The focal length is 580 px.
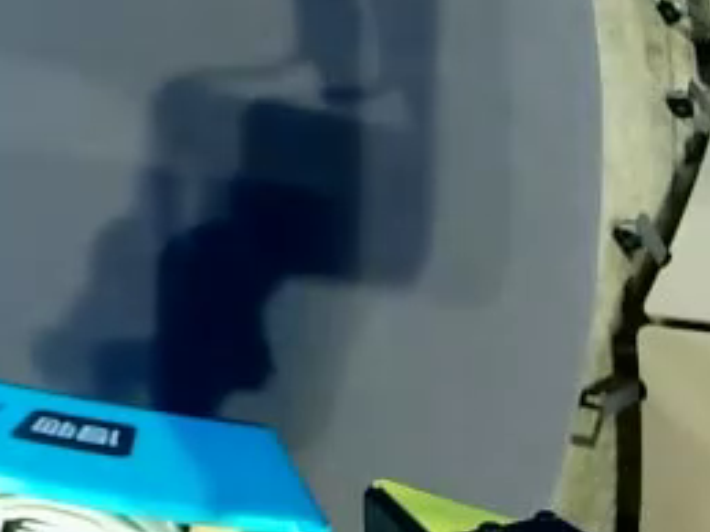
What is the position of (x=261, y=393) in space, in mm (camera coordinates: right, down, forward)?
(-55, 77, 343)

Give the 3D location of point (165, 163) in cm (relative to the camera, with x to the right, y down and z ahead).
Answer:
(-11.1, -6.2, 32.8)

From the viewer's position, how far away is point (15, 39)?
299 mm

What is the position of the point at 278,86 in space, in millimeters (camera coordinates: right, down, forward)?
(-44, -112, 350)

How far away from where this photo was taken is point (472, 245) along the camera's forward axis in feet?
1.273

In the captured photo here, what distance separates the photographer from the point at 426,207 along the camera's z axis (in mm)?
378

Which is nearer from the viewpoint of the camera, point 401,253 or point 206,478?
point 206,478

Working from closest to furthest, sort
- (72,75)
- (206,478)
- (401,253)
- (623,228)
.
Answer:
(206,478), (72,75), (401,253), (623,228)

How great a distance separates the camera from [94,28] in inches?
12.41

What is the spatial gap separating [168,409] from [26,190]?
160mm

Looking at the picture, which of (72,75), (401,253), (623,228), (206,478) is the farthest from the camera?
(623,228)

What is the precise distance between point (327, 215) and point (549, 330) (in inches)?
7.31

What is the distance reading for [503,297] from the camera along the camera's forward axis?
39.5 cm

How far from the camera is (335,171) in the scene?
360 millimetres

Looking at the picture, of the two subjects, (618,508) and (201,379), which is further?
(618,508)

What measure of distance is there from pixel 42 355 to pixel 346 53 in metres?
0.271

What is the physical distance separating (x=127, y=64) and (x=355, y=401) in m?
0.254

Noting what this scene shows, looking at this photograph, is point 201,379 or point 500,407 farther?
point 500,407

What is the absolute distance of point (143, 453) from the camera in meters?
0.244

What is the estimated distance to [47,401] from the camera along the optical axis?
286 millimetres

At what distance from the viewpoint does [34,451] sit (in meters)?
0.209

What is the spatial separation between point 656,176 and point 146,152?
1.478 meters

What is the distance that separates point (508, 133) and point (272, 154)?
17.2 centimetres
